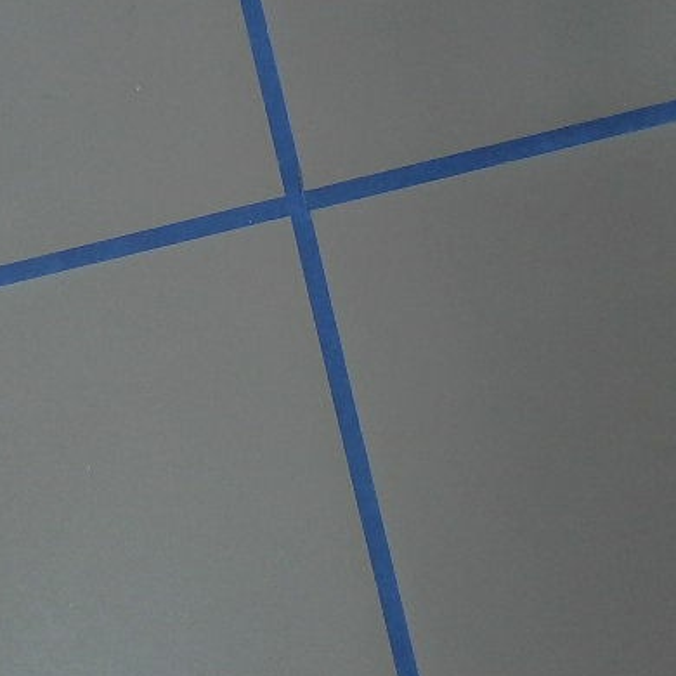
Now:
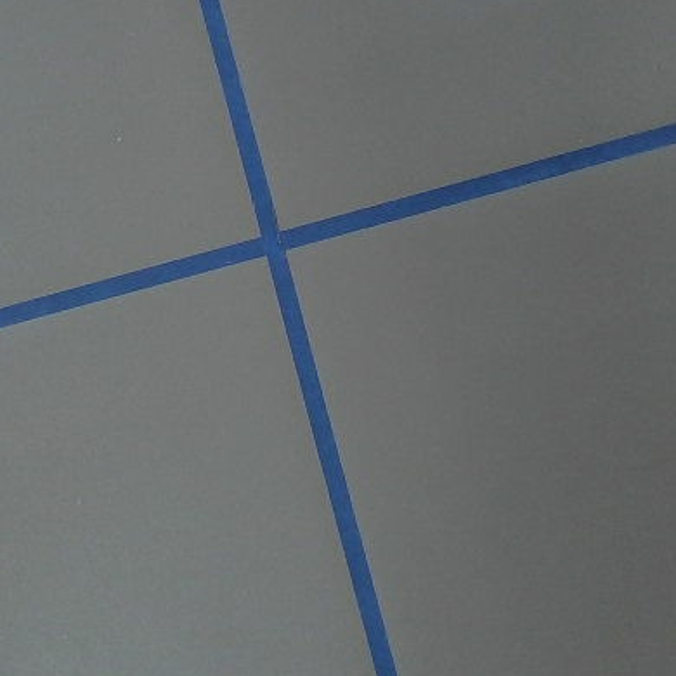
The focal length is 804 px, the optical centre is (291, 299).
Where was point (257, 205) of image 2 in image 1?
[281, 162]
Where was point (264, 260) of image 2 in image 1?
[287, 221]
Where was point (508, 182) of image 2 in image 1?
[546, 146]
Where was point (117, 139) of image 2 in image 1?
[135, 89]
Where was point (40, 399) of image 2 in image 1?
[50, 359]
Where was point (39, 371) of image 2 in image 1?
[49, 330]
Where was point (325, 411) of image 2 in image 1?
[346, 380]
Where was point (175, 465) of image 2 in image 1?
[189, 431]
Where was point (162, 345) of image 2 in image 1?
[178, 307]
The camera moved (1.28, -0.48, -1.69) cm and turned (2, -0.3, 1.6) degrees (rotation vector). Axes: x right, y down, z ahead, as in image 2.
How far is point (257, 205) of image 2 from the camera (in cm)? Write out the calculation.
Match in image 1: (281, 162)
Lens distortion: small
Corrected for the turn = (281, 162) rotated by (-2, 0.3, -1.6) degrees = (282, 191)
Shift in x = 282 − 257 = 25 px
Pixels from centre = 282 − 291 = -9 px
Depth = (focal length × move right − pixels from centre × move ahead) ÷ shift = (804 × 1.28 − (-9) × (-1.69)) ÷ 25 = (1029.12 − 15.21) ÷ 25 = 1013.91 ÷ 25 = 40.6 cm
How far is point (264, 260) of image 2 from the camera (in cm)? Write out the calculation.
Match in image 1: (287, 221)
Lens distortion: small
Corrected for the turn = (287, 221) rotated by (-2, 0.3, -1.6) degrees = (289, 249)
Shift in x = 289 − 264 = 25 px
Pixels from centre = 289 − 291 = -2 px
Depth = (focal length × move right − pixels from centre × move ahead) ÷ shift = (804 × 1.28 − (-2) × (-1.69)) ÷ 25 = (1029.12 − 3.38) ÷ 25 = 1025.74 ÷ 25 = 41.0 cm
